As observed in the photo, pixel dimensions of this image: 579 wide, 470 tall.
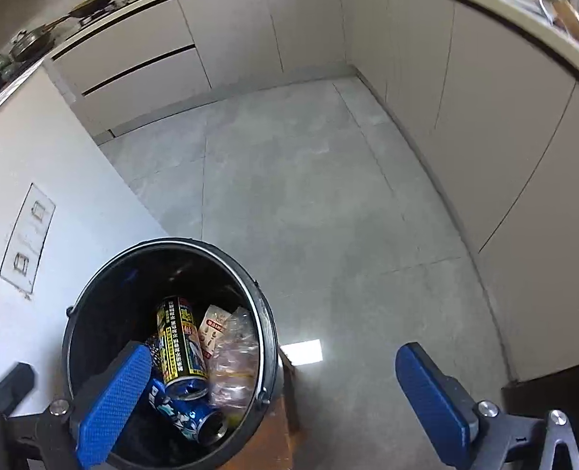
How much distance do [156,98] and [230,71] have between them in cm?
49.4

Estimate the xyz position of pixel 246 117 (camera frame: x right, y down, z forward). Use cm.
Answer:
(-23.0, -66.5, 155.2)

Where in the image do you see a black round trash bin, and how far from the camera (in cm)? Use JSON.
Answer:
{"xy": [77, 327], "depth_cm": 25.8}

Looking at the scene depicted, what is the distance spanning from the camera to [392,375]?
78.2 centimetres

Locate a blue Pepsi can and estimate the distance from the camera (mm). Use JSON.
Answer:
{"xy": [185, 414], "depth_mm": 282}

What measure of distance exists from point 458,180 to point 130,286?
1.010 m

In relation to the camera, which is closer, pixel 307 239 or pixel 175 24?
pixel 307 239

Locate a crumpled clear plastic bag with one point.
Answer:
[232,367]

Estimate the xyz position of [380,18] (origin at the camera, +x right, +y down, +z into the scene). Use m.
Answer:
(0.411, -0.957, 0.996)

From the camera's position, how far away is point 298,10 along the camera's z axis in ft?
4.151

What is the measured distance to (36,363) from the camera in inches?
11.81

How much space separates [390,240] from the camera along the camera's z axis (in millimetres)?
1033

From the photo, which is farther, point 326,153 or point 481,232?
point 326,153

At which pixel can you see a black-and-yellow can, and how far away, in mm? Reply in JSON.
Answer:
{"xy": [180, 344], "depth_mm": 305}

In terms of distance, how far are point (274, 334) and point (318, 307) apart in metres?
0.726

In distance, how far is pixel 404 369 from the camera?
99mm

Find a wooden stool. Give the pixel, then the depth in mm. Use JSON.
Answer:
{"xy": [274, 447], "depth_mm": 371}

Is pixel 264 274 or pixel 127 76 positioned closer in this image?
pixel 264 274

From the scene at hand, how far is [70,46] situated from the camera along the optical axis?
1.071 m

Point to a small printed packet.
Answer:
(217, 325)

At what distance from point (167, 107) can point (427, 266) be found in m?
1.716

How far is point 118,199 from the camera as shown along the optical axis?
2.239 feet

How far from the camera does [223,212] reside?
3.944 ft
